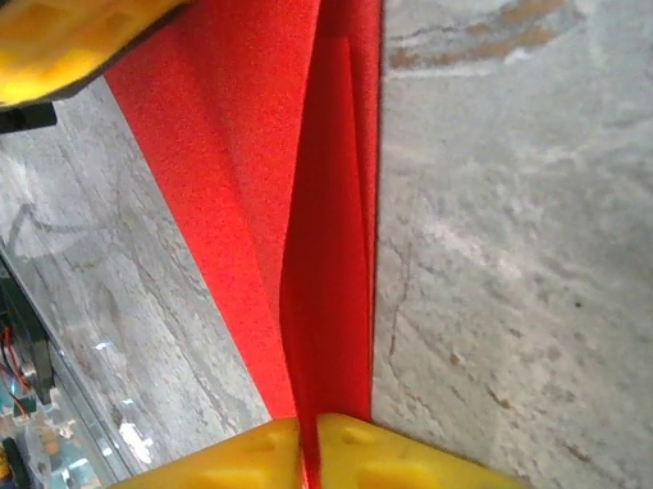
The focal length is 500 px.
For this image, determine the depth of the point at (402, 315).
About 0.078 m.
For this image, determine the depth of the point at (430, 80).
About 0.064 m.
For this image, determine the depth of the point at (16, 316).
About 0.349 m.
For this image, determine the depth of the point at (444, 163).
About 0.065 m.
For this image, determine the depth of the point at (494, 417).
About 0.069 m.
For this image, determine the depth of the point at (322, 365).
About 0.091 m.
